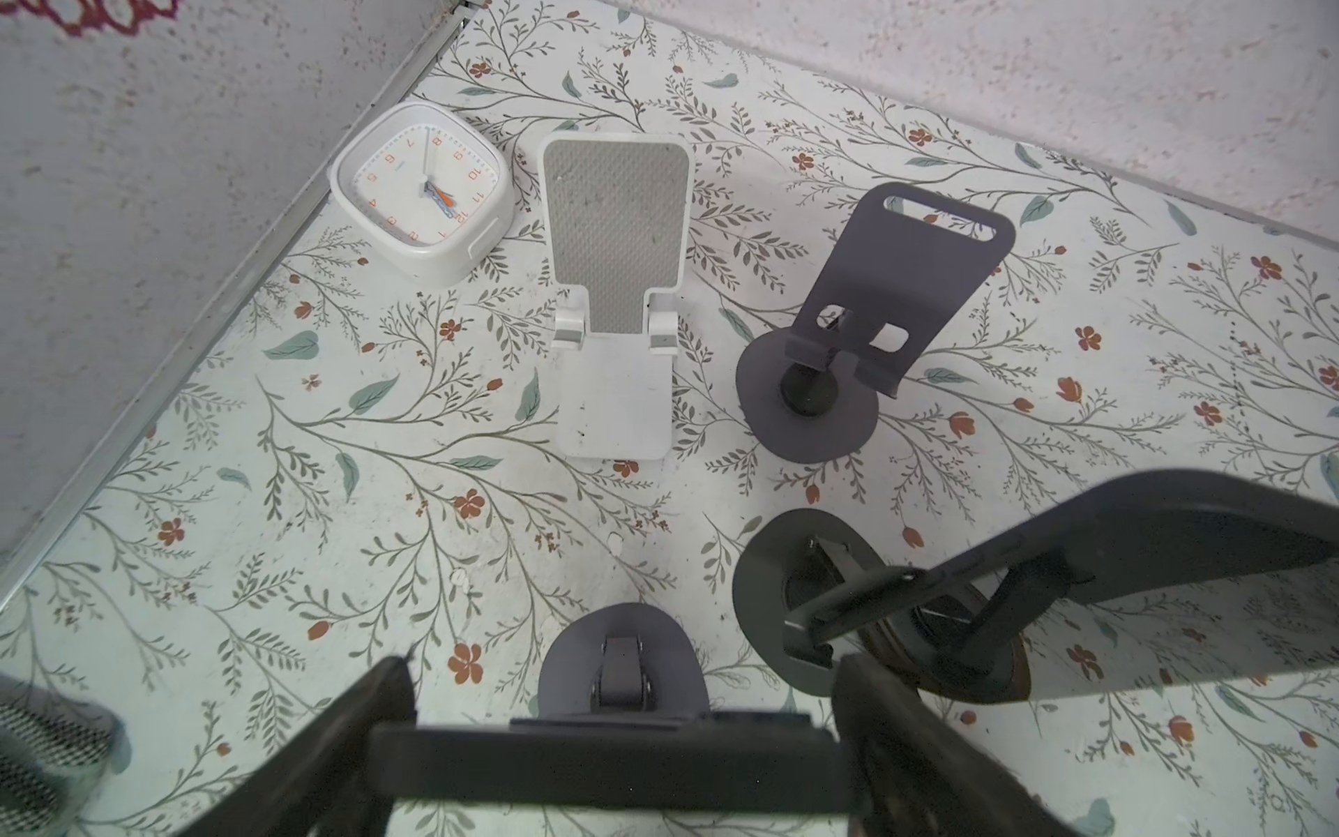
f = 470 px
Say someone nudges the empty grey stand located at 891,289 straight away from the middle of the picture. Would it slide left or right?
(1) left
(2) right
=> 2
If the camera turned toward the white clock located at 423,187 and badly overshot, from which edge of the view would the white clock located at 423,187 leave, left or right?
(1) left
(2) right
=> 2
